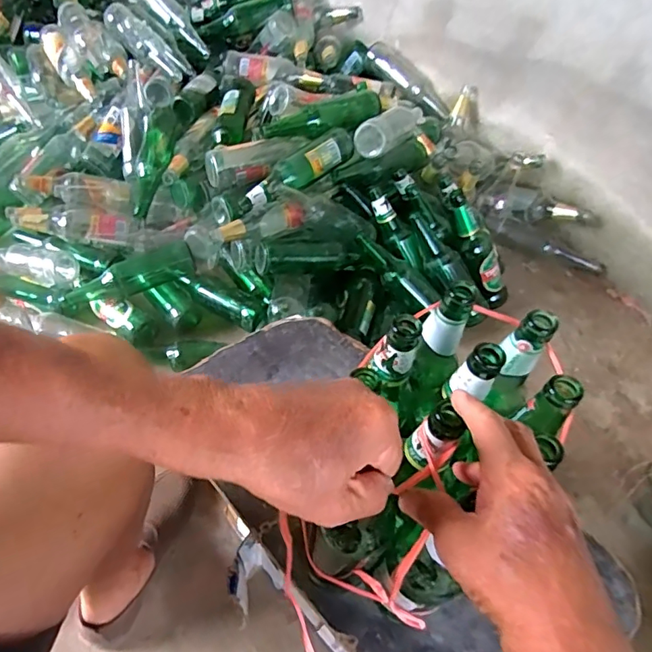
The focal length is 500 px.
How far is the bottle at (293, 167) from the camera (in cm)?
94.8
